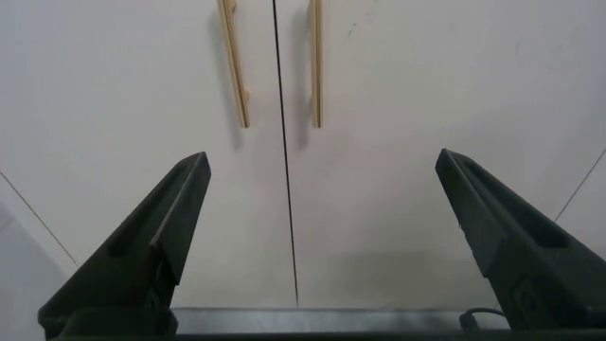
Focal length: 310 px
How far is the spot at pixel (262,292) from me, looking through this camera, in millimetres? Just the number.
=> 591
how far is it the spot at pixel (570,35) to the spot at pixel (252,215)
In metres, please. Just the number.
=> 0.424
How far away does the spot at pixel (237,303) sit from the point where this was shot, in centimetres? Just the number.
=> 61.7
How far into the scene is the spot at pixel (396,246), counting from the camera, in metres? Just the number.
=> 0.507
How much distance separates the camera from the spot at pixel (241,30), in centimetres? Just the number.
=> 29.0
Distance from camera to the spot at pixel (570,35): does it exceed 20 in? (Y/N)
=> N
